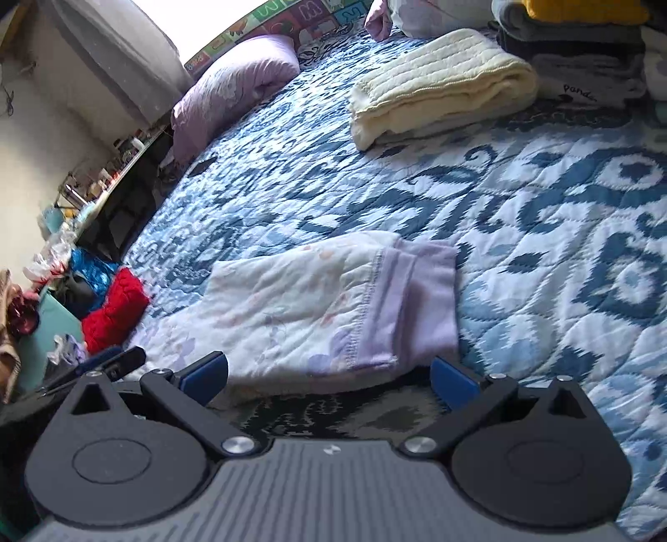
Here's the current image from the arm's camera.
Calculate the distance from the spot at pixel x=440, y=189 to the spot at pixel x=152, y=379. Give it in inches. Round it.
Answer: 12 inches
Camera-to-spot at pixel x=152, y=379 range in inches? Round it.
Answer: 3 inches
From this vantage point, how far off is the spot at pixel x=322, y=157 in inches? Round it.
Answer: 19 inches
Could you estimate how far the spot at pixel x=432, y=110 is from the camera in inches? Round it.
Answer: 13 inches
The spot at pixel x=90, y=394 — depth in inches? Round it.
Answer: 3 inches
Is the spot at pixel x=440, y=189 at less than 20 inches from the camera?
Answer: Yep
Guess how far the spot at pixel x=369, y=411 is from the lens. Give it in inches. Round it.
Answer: 9 inches
